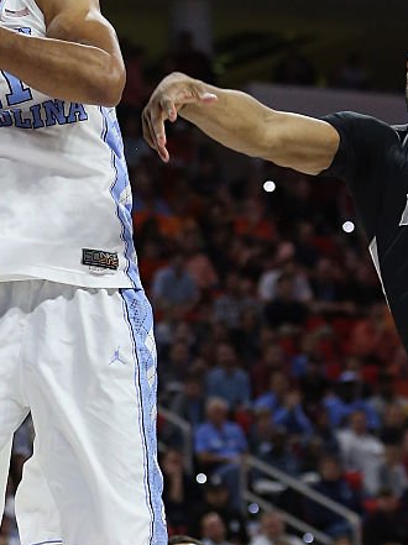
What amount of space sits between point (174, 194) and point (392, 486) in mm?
4391

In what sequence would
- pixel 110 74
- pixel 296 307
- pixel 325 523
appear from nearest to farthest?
1. pixel 110 74
2. pixel 325 523
3. pixel 296 307

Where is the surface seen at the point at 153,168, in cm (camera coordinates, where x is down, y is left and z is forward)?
(-97, 47, 1715)

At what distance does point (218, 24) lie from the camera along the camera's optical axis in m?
21.0

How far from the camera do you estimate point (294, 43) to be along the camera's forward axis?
72.1ft

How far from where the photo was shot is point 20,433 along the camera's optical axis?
12.7 meters

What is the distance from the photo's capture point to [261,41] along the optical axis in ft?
71.3

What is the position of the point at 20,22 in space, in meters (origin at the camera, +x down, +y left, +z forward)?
(-0.63, 0.46, 4.64)

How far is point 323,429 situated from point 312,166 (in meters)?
9.01

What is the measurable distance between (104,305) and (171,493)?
25.4 ft

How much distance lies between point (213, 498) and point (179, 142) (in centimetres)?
641

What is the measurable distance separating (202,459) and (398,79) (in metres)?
10.7

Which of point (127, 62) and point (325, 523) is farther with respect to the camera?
point (127, 62)

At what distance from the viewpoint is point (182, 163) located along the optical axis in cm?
1733

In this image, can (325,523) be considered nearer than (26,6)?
No

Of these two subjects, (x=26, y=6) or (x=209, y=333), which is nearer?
(x=26, y=6)

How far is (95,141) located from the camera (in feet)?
15.5

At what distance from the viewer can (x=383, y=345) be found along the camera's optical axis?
51.3 feet

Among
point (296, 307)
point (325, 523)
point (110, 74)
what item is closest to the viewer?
point (110, 74)

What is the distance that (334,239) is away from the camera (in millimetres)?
17173

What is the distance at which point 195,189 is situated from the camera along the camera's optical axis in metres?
17.0

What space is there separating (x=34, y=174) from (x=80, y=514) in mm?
877

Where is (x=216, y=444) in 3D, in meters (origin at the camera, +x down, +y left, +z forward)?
(1.21, -0.09, 12.86)
